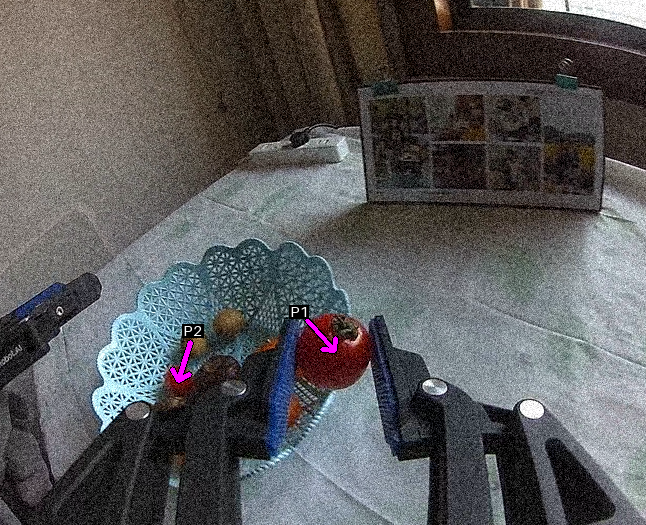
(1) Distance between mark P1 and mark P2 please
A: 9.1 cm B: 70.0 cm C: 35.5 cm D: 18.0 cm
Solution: D
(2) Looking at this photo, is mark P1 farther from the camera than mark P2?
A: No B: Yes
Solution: A
